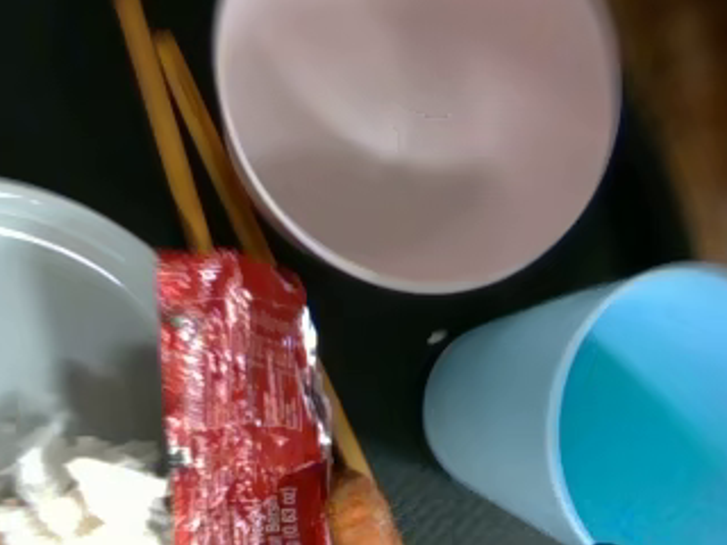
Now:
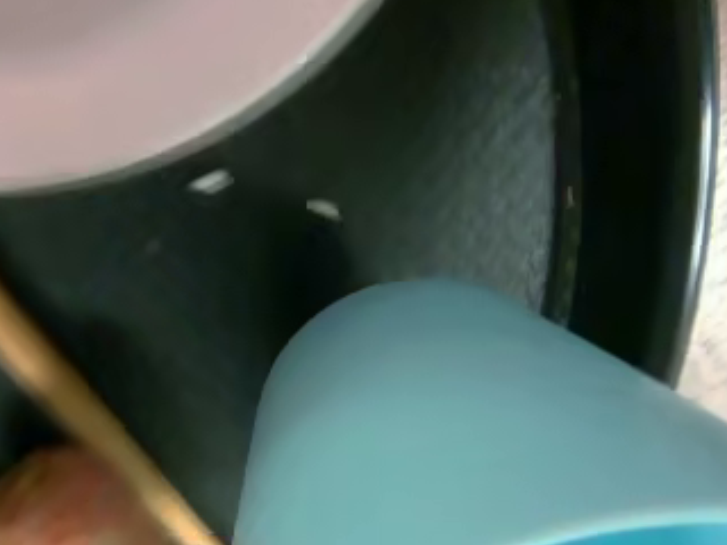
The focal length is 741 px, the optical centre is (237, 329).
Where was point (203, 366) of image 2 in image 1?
[423, 445]
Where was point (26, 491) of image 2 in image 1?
[336, 482]
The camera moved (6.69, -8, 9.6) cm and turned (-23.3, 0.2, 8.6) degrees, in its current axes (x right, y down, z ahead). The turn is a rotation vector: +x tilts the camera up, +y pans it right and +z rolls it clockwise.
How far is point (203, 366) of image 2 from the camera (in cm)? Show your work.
In image 1: (423, 445)
Lens distortion: small
Without the rotation = (423, 445) rotated by (23.3, -0.2, -8.6) degrees = (418, 110)
Shift in y = 110 − 366 = -256 px
Pixels from centre = 110 − 329 = -219 px
Depth = (focal length × move down − pixels from centre × move ahead) / shift = (741 × (-8) − (-219) × 9.6) / (-256) = (-5928 − (-2102.4)) / (-256) = -3825.6 / (-256) = 14.9 cm
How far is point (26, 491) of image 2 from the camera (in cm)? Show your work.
In image 1: (336, 482)
Lens distortion: small
Without the rotation = (336, 482) rotated by (23.3, -0.2, -8.6) degrees = (333, 161)
Shift in y = 161 − 491 = -330 px
Pixels from centre = 161 − 329 = -168 px
Depth = (focal length × move down − pixels from centre × move ahead) / shift = (741 × (-8) − (-168) × 9.6) / (-330) = (-5928 − (-1612.8)) / (-330) = -4315.2 / (-330) = 13.1 cm
